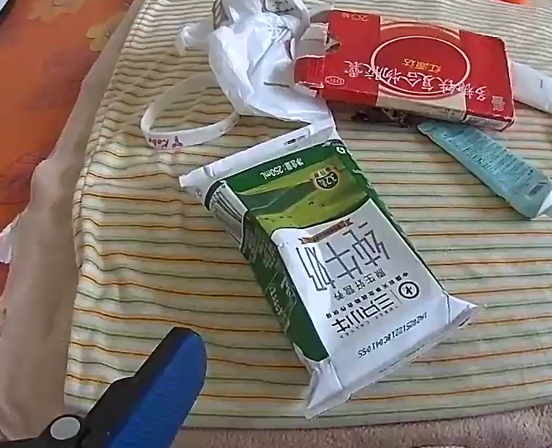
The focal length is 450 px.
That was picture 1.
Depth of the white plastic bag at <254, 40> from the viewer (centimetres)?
Around 28.0 cm.
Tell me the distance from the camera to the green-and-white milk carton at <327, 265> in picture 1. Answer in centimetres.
Around 20.7 cm.
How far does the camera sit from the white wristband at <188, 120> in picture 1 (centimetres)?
Around 29.1 cm.
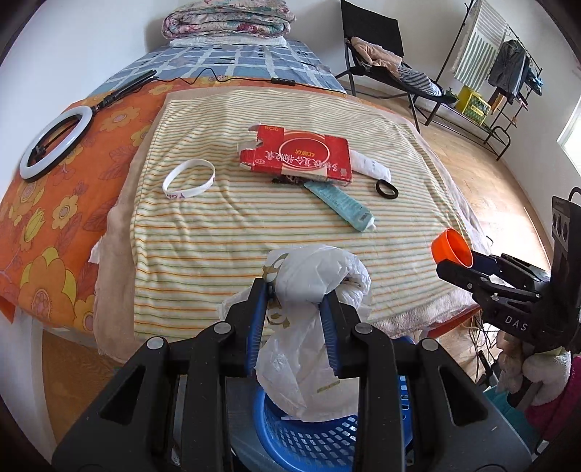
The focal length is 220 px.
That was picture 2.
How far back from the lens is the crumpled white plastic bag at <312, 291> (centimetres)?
Around 10.2 cm.
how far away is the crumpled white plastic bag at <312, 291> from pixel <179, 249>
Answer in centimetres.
Around 17.0 cm.
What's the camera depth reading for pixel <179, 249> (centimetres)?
Around 21.4 cm.
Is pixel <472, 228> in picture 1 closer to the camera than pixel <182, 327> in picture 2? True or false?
False.
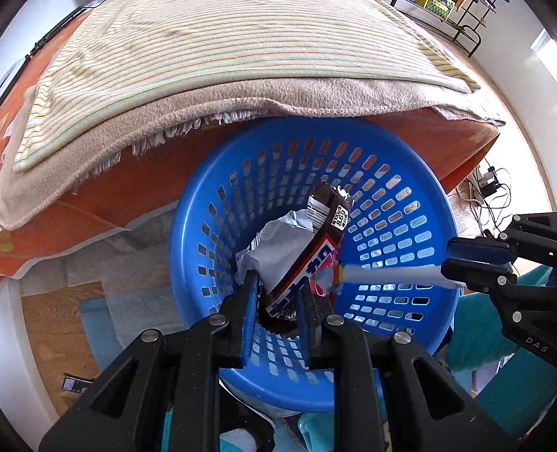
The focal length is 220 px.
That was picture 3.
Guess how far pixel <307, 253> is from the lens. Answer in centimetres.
Around 9.2 cm.
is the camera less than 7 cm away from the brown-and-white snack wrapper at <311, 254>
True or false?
False.
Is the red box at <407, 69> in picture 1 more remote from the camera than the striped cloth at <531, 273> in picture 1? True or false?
True.
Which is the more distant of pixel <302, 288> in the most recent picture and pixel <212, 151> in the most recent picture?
Pixel <212, 151> in the most recent picture.
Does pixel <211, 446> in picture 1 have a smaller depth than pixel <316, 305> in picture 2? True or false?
False.
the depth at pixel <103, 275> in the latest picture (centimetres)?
Around 32.8 cm.
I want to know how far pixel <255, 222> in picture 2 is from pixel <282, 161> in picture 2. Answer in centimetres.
Around 8.5 cm.
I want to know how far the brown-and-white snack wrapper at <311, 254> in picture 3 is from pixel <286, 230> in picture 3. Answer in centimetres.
Around 1.7 cm.
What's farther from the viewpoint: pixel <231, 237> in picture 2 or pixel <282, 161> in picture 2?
Pixel <282, 161> in picture 2.
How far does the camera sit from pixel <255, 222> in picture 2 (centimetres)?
Around 25.2 cm.
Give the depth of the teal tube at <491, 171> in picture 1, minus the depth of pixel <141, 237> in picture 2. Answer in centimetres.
4.8 cm.
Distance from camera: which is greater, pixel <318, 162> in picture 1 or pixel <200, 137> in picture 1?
Pixel <200, 137> in picture 1.
